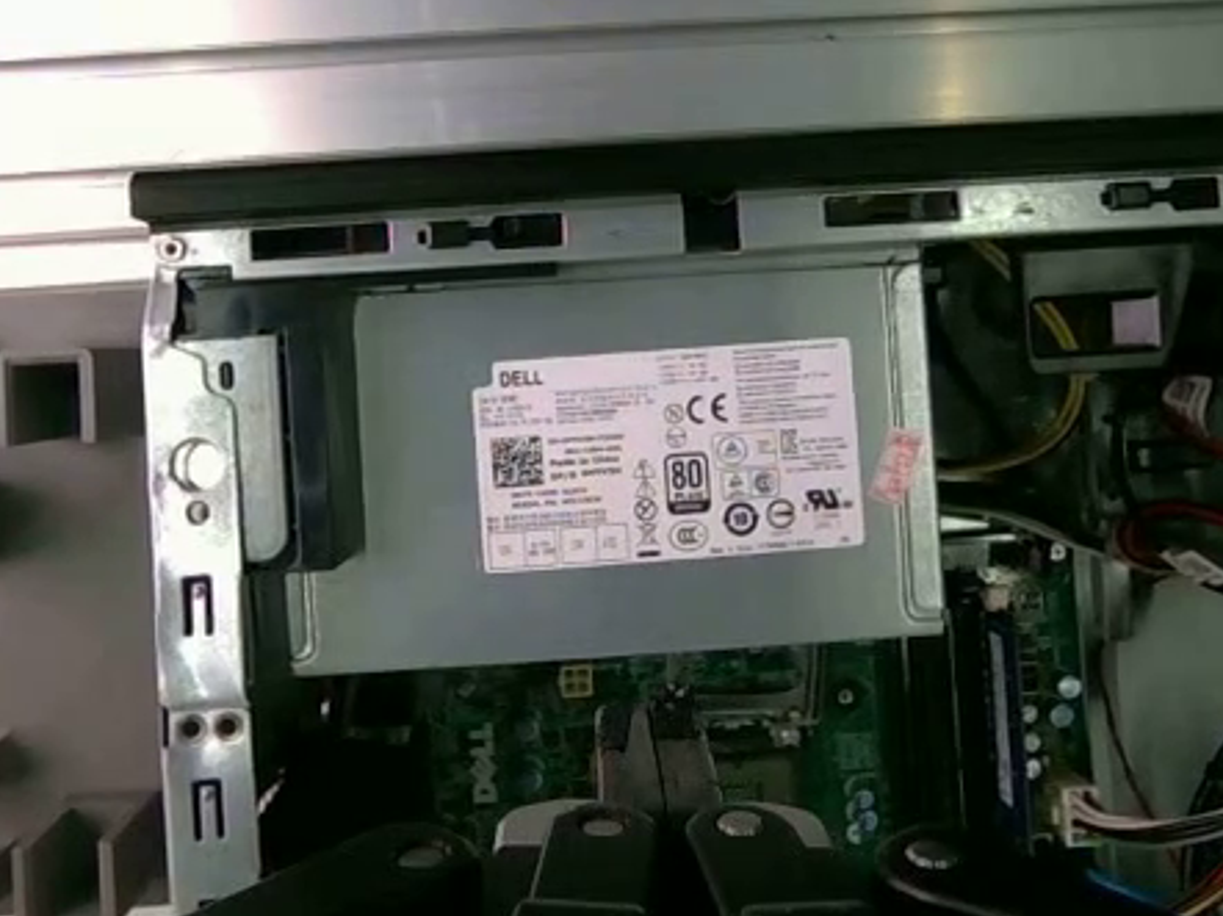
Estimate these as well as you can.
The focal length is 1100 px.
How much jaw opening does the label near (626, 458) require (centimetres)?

4.2

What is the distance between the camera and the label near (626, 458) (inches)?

8.7

